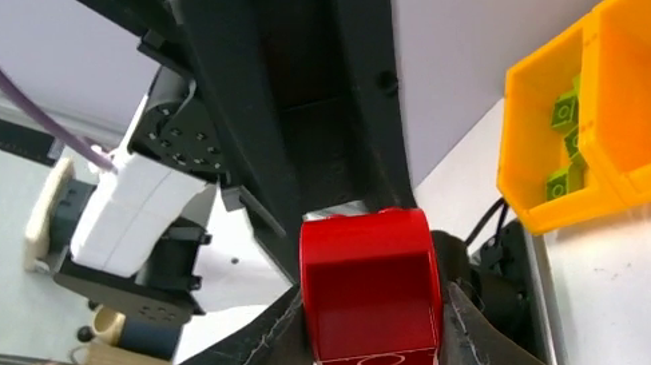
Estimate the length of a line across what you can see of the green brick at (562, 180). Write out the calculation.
Real span: about 3.9 cm
Edges: (546, 188), (582, 173)
Apparent span = sqrt((582 - 546)^2 + (188 - 173)^2) = 39 px
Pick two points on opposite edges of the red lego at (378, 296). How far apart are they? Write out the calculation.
Real span: about 3.2 cm
Edges: (304, 306), (439, 288)
Apparent span = sqrt((439 - 304)^2 + (306 - 288)^2) = 136 px
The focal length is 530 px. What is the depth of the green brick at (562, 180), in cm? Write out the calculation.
Depth = focal length * real span / apparent span = 530 * 3.9 / 39 = 53.0 cm
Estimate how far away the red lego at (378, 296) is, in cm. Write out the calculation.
Depth = focal length * real span / apparent span = 530 * 3.2 / 136 = 12.5 cm
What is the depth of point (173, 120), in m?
0.28
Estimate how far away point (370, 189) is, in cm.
21.3
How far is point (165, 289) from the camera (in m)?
0.47
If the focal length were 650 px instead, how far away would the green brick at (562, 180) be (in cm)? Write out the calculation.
Depth = focal length * real span / apparent span = 650 * 3.9 / 39 = 65.0 cm
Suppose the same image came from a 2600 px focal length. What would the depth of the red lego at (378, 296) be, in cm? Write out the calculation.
Depth = focal length * real span / apparent span = 2600 * 3.2 / 136 = 61.2 cm
